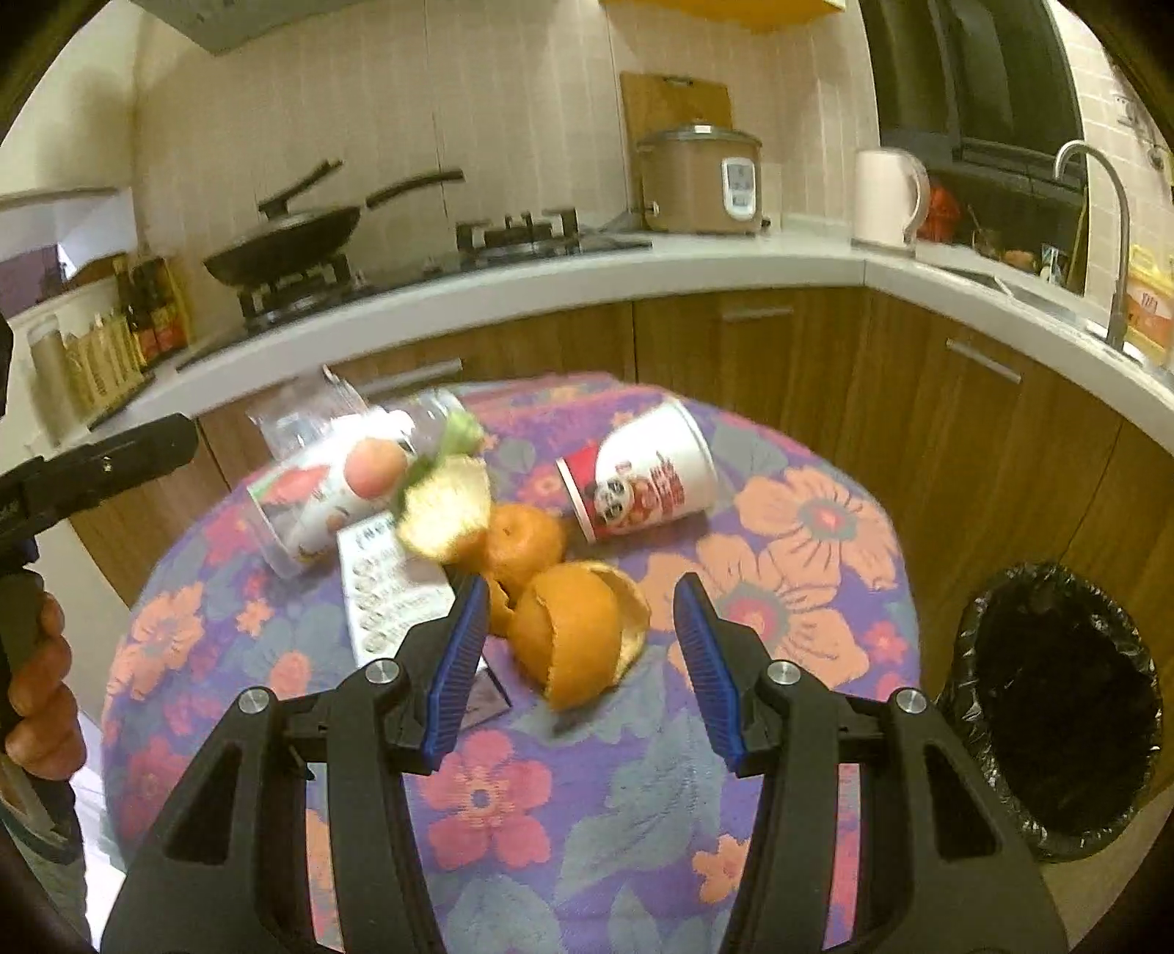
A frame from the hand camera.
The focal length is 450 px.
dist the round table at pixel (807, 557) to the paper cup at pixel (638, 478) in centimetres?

about 11cm

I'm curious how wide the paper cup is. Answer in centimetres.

about 8cm

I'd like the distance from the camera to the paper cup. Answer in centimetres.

about 23cm

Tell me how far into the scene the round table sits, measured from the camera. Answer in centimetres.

about 23cm

